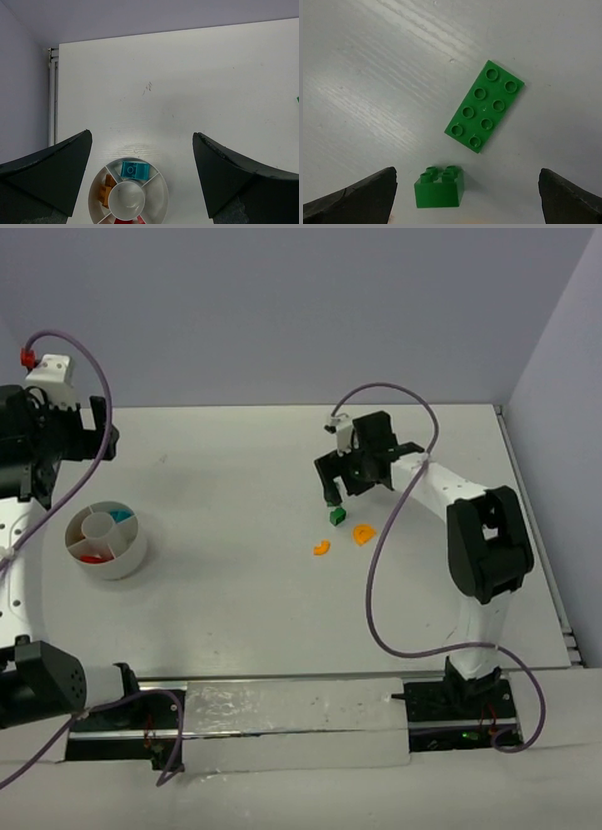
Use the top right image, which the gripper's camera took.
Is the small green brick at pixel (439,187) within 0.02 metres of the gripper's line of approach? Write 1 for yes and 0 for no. 0
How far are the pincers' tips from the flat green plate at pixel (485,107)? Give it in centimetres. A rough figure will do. roughly 6 centimetres
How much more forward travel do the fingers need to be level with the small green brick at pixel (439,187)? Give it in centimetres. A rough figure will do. roughly 1 centimetre
